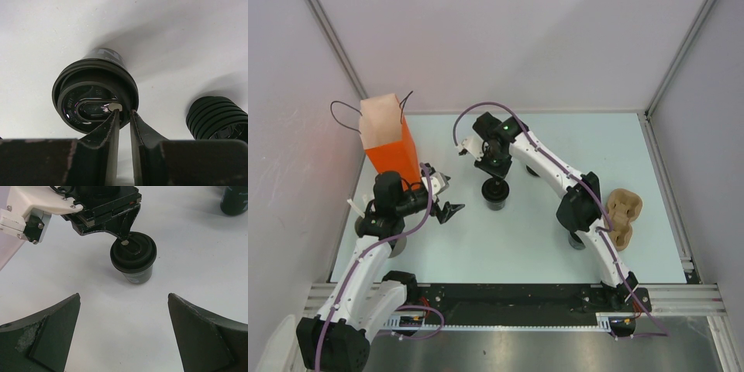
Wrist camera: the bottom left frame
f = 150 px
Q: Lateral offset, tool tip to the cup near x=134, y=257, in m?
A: 0.018 m to the right
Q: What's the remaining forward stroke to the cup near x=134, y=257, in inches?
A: Roughly 4.8 in
